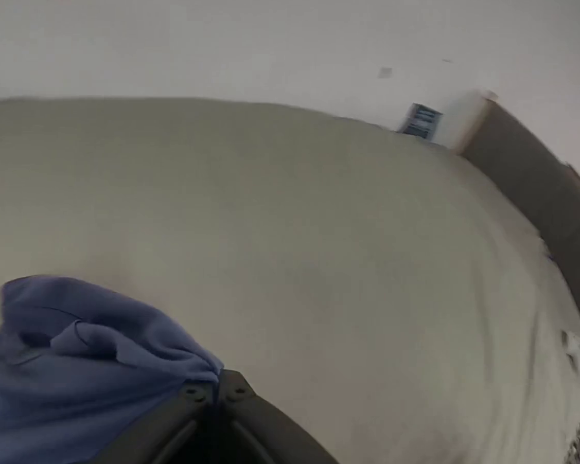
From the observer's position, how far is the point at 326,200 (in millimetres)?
516

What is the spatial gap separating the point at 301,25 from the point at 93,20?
539 millimetres

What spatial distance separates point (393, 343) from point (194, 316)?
0.844ft

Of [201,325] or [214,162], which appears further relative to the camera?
[214,162]

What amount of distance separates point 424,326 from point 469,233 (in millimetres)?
394

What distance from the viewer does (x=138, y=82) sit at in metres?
0.632

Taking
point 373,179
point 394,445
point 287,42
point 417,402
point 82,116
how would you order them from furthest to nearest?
point 287,42 → point 373,179 → point 82,116 → point 417,402 → point 394,445

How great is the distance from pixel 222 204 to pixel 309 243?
13.8 cm

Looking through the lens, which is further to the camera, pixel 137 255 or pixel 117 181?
pixel 117 181

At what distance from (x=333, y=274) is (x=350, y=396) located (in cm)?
16.4

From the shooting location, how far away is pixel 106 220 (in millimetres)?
318

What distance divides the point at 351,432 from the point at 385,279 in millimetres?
234

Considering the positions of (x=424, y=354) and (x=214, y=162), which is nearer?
(x=424, y=354)

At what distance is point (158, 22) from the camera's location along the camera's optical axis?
549mm

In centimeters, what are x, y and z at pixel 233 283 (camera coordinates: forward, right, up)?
(32.9, -6.4, -6.0)

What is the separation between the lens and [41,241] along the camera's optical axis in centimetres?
25.9

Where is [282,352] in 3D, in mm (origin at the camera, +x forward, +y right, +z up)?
(293, -4, -127)

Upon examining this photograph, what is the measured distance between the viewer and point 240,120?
64.0 cm

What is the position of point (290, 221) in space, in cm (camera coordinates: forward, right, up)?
(44.1, 0.0, 1.6)

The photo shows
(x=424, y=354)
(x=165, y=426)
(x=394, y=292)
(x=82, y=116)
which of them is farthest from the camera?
(x=82, y=116)

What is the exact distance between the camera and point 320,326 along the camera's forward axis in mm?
334

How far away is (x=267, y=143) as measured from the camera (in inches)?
23.50

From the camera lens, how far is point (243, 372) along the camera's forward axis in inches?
10.32
